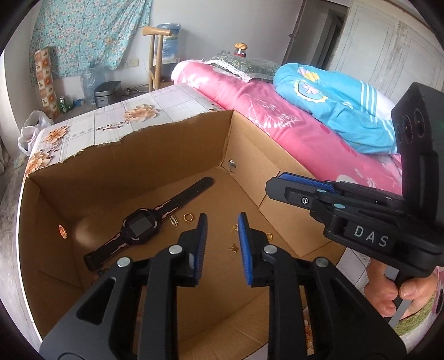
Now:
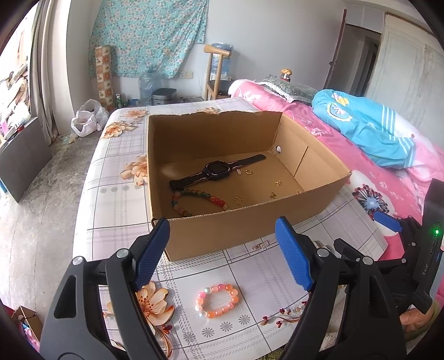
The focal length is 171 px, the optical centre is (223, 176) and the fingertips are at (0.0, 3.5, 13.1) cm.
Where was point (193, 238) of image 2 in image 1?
out of view
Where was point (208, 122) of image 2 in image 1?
[109, 156]
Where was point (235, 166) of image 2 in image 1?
[167, 213]
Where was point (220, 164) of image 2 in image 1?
[143, 216]
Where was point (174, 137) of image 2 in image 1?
[70, 190]
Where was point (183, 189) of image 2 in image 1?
[102, 267]
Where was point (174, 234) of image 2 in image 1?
out of view
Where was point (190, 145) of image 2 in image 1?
[97, 193]
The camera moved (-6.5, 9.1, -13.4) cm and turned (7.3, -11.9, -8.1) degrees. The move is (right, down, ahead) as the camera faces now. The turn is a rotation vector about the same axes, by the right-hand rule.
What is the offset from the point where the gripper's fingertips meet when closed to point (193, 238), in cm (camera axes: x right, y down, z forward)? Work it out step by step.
Same point in image 1: out of view, so can't triangulate
Depth ≈ 17.0 cm
Right of the camera ≈ -3.1 cm
Down from the camera ≈ 6.6 cm
From the fingertips = (right, down, depth) - fingertips = (-3.1, 6.6, 17.0) - (0.0, 3.5, 13.1) = (-3.1, 3.1, 3.9) cm
If I closed now, would that point be between the fingertips? no
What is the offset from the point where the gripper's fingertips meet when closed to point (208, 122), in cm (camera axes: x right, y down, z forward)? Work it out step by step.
Same point in image 1: (109, 156)
Lens distortion: too large to triangulate
Depth ≈ 32.5 cm
Right of the camera ≈ -2.9 cm
Down from the camera ≈ -10.7 cm
From the fingertips = (right, down, depth) - fingertips = (-2.9, -10.7, 32.5) - (0.0, 3.5, 13.1) = (-2.9, -14.2, 19.4) cm
If I closed now, would that point be between the fingertips? no
